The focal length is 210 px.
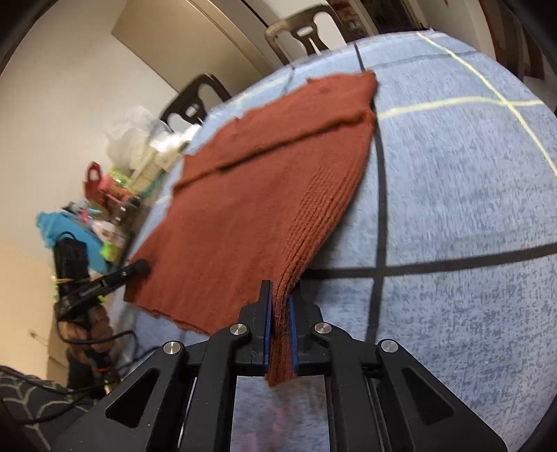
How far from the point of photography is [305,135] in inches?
8.22

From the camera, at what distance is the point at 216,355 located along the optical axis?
6.3 cm

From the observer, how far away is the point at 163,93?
99.9cm

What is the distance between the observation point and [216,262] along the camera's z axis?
0.192 metres

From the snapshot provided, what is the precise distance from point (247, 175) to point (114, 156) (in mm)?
961

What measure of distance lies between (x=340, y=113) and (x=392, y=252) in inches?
6.03

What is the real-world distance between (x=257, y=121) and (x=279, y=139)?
119mm

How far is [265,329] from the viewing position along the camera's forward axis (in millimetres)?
80

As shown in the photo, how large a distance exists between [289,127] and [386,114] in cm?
11.6

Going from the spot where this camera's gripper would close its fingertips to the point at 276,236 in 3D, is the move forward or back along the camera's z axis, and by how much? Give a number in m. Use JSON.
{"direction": "forward", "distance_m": 0.035}

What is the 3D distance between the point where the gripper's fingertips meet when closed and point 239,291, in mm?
40

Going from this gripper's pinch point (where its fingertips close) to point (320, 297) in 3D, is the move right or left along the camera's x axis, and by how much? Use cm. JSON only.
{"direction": "right", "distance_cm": 2.5}

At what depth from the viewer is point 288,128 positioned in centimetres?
23.4

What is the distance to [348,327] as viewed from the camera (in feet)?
0.339

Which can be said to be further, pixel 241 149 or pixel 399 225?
pixel 241 149

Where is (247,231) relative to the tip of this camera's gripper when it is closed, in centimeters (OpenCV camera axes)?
(-2.6, -3.9, 5.8)

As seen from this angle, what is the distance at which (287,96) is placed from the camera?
12.64 inches

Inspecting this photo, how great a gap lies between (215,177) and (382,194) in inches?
9.28

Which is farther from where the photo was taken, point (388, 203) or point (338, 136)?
point (338, 136)

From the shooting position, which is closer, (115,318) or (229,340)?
(229,340)

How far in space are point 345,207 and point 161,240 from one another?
26.0 cm

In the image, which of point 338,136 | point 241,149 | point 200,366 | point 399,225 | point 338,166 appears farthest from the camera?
point 241,149

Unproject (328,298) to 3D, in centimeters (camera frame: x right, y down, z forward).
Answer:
(3.0, 3.8, 11.9)

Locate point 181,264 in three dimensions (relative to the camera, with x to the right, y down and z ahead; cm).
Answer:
(-10.8, 3.4, 22.4)

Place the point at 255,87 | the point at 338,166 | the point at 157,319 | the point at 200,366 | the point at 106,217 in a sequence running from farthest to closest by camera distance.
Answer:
1. the point at 106,217
2. the point at 255,87
3. the point at 157,319
4. the point at 338,166
5. the point at 200,366

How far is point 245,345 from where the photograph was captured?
0.073m

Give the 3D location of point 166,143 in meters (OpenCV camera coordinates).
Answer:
(-0.388, -0.320, 0.635)
